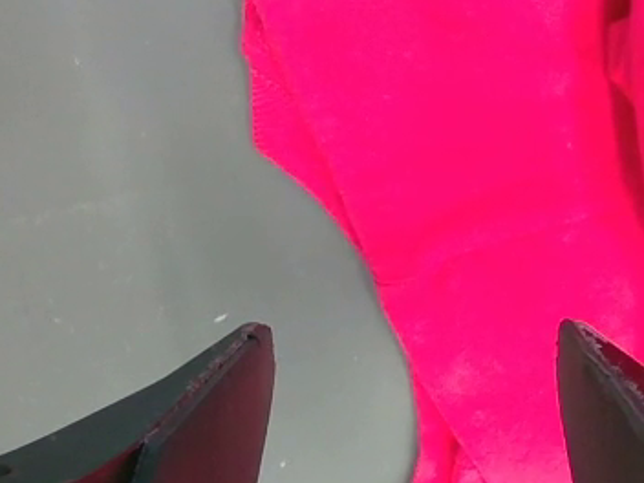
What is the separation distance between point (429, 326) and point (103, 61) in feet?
0.395

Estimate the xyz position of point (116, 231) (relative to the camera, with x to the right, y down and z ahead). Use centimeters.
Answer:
(-5.9, -0.3, 21.6)

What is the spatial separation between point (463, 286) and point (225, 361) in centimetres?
10.6

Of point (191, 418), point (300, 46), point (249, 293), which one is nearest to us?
point (191, 418)

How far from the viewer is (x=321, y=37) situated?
0.193 metres

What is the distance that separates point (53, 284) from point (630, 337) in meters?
0.175

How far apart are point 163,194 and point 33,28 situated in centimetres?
5.7

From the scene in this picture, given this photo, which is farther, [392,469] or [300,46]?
[392,469]

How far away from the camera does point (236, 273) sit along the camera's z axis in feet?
0.716

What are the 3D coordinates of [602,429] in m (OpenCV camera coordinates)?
(0.044, 0.029, 0.107)

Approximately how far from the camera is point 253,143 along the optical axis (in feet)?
0.695

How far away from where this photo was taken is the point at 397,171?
204 mm

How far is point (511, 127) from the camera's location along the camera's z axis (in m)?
0.201

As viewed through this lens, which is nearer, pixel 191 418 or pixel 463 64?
pixel 191 418

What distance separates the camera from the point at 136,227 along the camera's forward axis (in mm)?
216

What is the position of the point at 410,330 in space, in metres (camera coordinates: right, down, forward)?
(0.027, 0.027, 0.215)

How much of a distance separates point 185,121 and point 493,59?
0.293 feet

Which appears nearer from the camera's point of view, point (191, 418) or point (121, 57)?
point (191, 418)

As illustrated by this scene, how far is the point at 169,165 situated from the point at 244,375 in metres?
0.102

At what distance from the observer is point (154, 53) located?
20.8cm

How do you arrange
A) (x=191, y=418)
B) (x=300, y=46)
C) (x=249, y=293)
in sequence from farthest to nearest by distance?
(x=249, y=293)
(x=300, y=46)
(x=191, y=418)

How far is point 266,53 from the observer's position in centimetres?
20.1

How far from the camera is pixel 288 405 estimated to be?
0.225 meters
